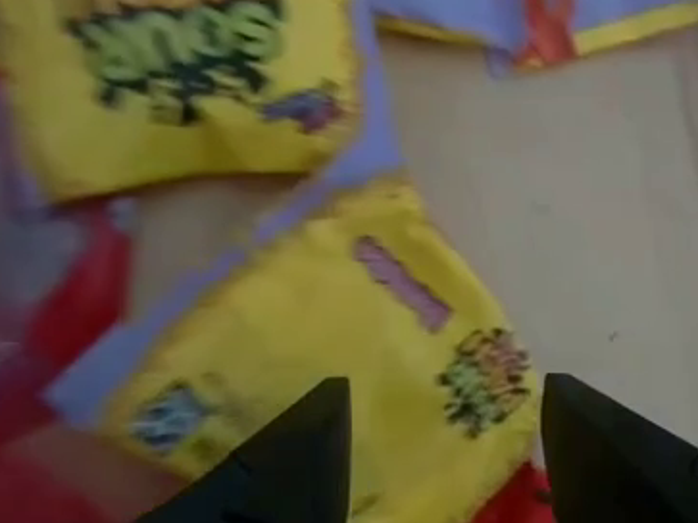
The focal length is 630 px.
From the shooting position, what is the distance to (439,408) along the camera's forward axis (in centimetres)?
12.6

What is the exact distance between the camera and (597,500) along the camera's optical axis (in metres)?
0.077

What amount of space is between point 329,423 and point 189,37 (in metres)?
0.076

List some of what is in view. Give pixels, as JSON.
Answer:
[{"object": "yellow packet", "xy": [324, 368]}]

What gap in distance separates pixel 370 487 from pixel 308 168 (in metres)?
0.066

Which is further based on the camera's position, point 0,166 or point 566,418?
point 0,166

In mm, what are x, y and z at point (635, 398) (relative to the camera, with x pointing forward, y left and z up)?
(154, -72, -35)

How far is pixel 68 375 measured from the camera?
11.1 centimetres

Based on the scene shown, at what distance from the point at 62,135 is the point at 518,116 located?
105 millimetres

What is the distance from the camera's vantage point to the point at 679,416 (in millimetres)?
156

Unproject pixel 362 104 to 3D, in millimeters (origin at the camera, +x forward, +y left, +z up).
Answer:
(133, -3, 33)

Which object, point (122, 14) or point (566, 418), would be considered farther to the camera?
point (122, 14)

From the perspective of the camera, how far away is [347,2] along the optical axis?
0.133m

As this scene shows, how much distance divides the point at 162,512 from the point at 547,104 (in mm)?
138

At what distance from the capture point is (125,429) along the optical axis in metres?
0.109

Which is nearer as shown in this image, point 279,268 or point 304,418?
point 304,418

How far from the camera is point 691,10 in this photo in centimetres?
16.9

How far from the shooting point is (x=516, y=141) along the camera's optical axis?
15.8cm
